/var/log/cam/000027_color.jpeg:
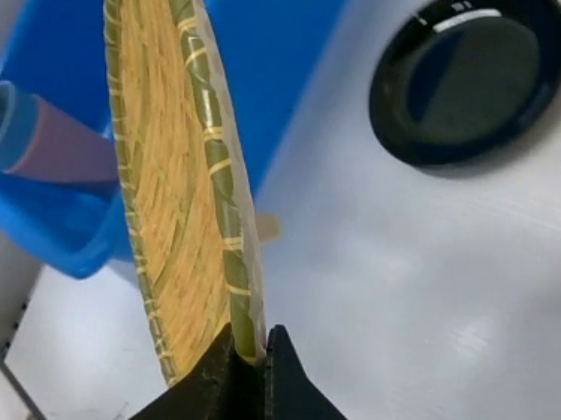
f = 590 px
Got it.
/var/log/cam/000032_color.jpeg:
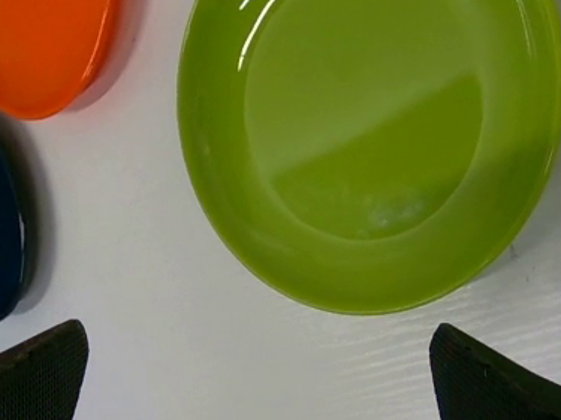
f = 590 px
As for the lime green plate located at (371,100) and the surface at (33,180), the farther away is the surface at (33,180).
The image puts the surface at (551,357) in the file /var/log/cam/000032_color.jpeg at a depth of 19.3 cm.
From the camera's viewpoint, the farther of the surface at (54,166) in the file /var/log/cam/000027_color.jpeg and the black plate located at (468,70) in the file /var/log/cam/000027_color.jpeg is the surface at (54,166) in the file /var/log/cam/000027_color.jpeg.
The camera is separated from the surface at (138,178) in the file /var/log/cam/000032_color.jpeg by 29.9 cm.
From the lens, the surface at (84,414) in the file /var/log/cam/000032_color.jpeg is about 36.2 cm away.
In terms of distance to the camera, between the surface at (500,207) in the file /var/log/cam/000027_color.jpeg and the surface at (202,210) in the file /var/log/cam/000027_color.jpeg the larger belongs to the surface at (500,207) in the file /var/log/cam/000027_color.jpeg.
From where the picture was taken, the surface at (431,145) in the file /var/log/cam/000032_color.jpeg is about 20.2 cm away.
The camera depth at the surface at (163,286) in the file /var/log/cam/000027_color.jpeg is 22.9 cm.
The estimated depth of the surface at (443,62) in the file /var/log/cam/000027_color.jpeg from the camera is 45.4 cm.
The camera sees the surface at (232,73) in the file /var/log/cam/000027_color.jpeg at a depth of 46.5 cm.
